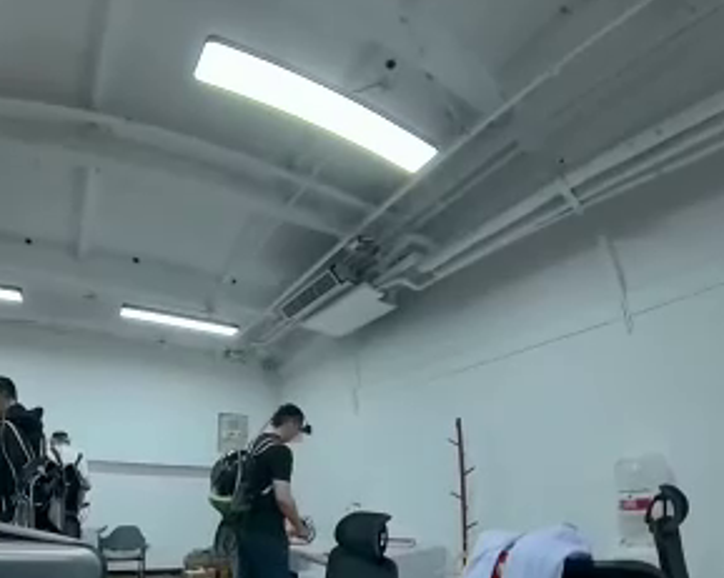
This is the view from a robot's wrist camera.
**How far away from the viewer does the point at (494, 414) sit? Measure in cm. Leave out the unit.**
255.6

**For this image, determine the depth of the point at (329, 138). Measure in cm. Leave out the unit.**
267.1

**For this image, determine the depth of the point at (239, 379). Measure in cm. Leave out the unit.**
469.1

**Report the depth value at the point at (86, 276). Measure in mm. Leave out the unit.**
2910

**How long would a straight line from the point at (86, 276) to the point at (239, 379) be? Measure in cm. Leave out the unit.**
242.4

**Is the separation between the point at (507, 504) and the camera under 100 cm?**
no

